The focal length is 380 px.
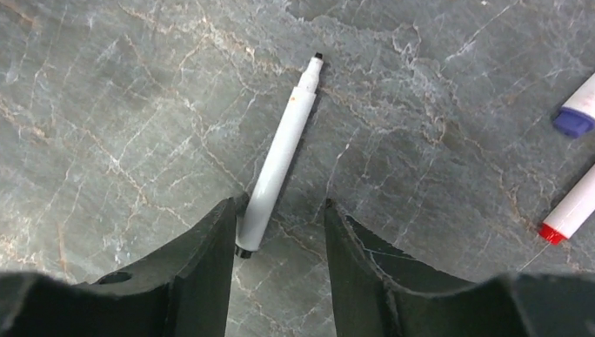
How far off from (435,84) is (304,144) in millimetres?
55

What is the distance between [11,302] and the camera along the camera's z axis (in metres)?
0.03

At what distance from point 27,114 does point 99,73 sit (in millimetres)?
37

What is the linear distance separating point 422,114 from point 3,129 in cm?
17.3

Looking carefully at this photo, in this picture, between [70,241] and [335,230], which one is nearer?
[335,230]

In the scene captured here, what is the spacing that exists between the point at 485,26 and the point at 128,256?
171 millimetres

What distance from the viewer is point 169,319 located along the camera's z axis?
60mm

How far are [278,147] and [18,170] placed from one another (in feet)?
0.37

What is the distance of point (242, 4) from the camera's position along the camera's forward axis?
141 millimetres

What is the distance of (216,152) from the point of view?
0.15 m

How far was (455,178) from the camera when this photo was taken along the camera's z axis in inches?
5.92

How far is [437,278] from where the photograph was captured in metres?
0.08

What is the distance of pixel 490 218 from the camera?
0.502ft

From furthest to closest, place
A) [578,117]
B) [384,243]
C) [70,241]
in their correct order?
[70,241], [578,117], [384,243]

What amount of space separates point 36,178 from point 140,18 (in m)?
0.08

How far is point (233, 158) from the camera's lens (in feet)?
0.50

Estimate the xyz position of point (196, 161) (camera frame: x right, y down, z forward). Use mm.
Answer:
(-42, -3, 153)

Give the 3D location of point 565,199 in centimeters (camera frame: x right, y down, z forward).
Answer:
(10.2, 1.2, 14.6)

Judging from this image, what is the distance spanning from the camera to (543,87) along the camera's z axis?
0.14m

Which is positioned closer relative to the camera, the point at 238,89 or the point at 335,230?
the point at 335,230

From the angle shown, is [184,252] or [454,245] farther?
[454,245]

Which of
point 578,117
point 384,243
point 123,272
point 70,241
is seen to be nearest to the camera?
point 123,272

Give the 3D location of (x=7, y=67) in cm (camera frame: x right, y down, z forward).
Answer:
(-11.9, -4.1, 14.8)
